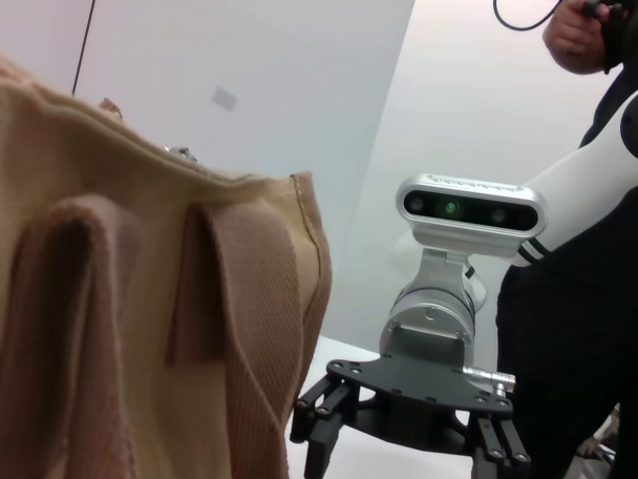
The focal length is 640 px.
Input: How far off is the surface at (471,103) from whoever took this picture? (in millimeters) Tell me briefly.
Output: 1953 millimeters from the camera.
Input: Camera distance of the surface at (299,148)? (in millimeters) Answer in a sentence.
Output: I'd estimate 849 millimeters.
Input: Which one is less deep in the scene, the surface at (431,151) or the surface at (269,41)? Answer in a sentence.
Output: Pretty sure it's the surface at (269,41).
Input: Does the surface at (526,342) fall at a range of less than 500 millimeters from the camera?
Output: Nope
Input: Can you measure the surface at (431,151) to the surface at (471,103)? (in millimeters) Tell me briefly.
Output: Straight line: 183 millimeters.
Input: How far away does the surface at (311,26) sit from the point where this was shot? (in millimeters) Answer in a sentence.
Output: It's roughly 823 millimeters from the lens.
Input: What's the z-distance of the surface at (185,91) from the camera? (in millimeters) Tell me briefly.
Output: Maybe 839 millimeters.
